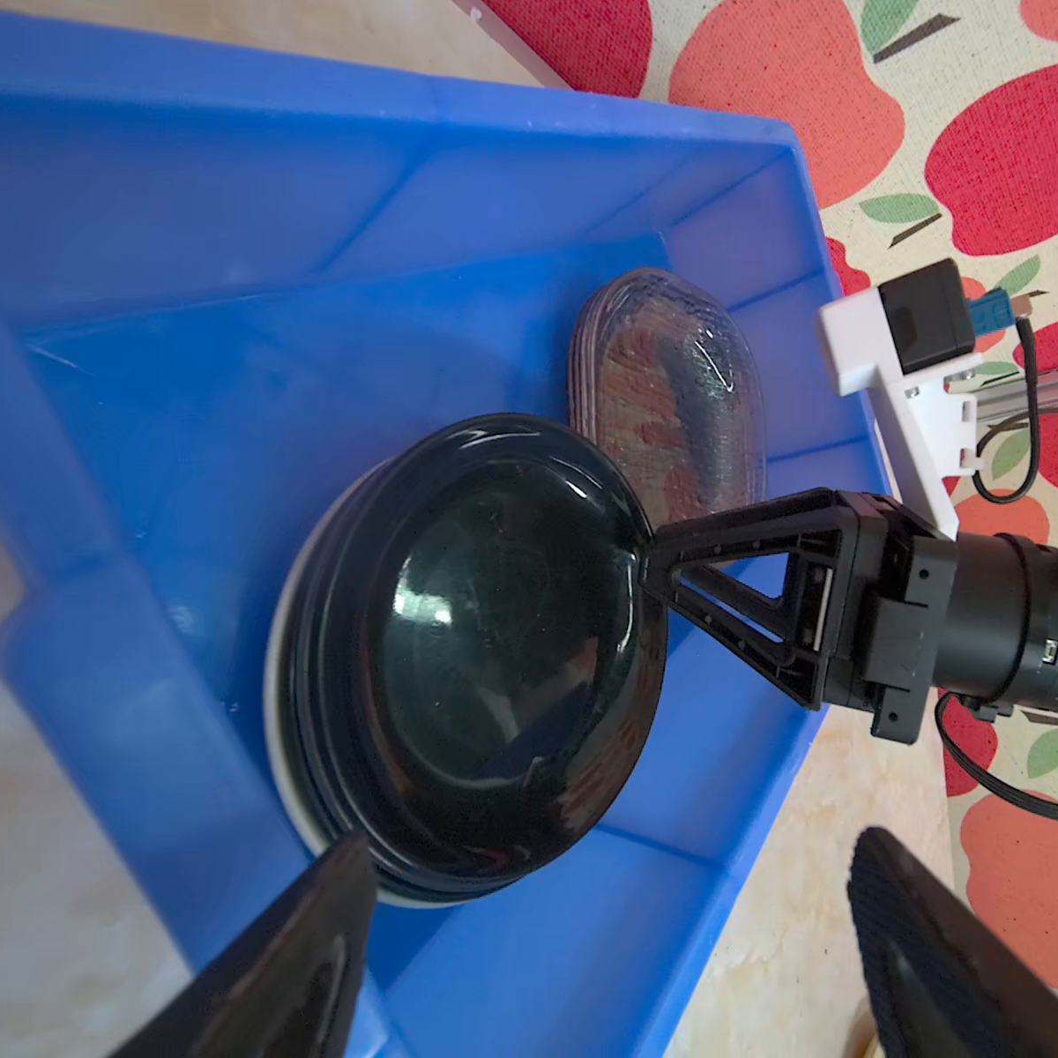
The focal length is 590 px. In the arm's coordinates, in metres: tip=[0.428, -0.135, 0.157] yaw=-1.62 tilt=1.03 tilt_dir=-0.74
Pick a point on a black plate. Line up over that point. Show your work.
Black plate: pixel (473, 644)
Spot straight below the gripper: (332, 788)
Offset right in the picture ~ 0.044 m
Offset up in the picture ~ 0.038 m
Picture right, in the arm's axes = (cos(yaw), sin(yaw)) = (cos(-1.62), sin(-1.62)) = (-0.049, -0.999)
Picture up, in the arm's axes = (-sin(yaw), cos(yaw)) = (0.999, -0.049)
Move = offset right * picture right + offset up * picture up = 0.044 * (-0.049, -0.999) + 0.038 * (0.999, -0.049) = (0.036, -0.046) m
New position = tip + move = (0.428, -0.135) + (0.036, -0.046) = (0.464, -0.181) m
Length of the move = sqrt(0.036**2 + (-0.046)**2) = 0.058 m
Already lined up (within 0.02 m)? 0.058 >= 0.02, so no
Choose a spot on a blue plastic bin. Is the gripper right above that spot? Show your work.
Blue plastic bin: pixel (197, 266)
Spot straight below the gripper: (332, 788)
Offset right in the picture ~ -0.050 m
Offset up in the picture ~ 0.127 m
Picture right, in the arm's axes = (cos(yaw), sin(yaw)) = (cos(-1.62), sin(-1.62)) = (-0.049, -0.999)
Picture up, in the arm's axes = (-sin(yaw), cos(yaw)) = (0.999, -0.049)
Move = offset right * picture right + offset up * picture up = -0.050 * (-0.049, -0.999) + 0.127 * (0.999, -0.049) = (0.129, 0.044) m
New position = tip + move = (0.428, -0.135) + (0.129, 0.044) = (0.557, -0.091) m
Length of the move = sqrt(0.129**2 + 0.044**2) = 0.136 m
Lined up (within 0.02 m)? 0.136 >= 0.02, so no
